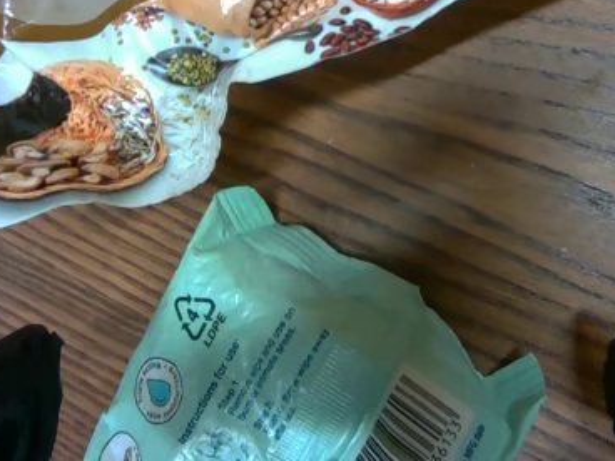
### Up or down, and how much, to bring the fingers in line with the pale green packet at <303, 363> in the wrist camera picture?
The pale green packet at <303, 363> is 0.8 cm down.

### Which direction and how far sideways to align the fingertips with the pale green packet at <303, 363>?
Something like 0.8 cm left.

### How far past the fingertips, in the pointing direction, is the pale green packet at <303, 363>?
0.6 cm more.

